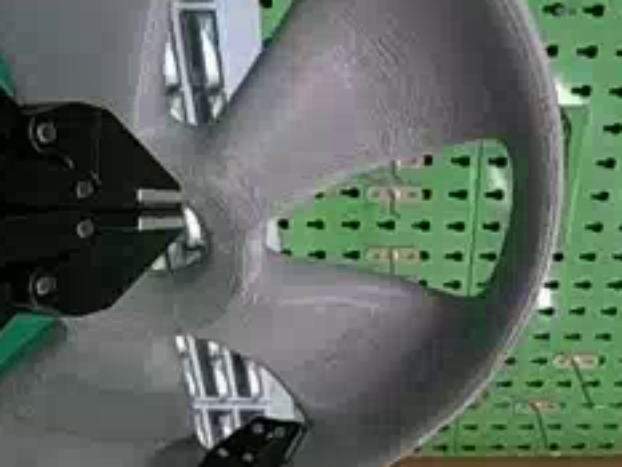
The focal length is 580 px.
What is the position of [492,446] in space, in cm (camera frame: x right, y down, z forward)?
(32.3, 38.1, 100.3)

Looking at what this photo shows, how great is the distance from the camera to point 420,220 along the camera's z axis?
801 mm

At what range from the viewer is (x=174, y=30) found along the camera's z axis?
572 mm

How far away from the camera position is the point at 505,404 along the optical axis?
37.43 inches

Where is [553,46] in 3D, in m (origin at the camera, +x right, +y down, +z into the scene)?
(0.301, -0.233, 0.669)

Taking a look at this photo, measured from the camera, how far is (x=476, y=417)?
97.2 centimetres

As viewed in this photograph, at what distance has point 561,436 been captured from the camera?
0.971 meters

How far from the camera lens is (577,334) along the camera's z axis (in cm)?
86.5

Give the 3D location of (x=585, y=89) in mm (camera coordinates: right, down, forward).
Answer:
(351, -185, 684)

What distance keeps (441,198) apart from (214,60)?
14.25 inches

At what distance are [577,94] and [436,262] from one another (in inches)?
12.10

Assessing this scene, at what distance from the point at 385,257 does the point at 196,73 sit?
0.386 m

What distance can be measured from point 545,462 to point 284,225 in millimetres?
646

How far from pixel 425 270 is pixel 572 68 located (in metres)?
0.350

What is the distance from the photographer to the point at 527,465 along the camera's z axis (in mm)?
1003

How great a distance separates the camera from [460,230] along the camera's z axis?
31.67 inches

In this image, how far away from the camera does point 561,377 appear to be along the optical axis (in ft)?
2.976
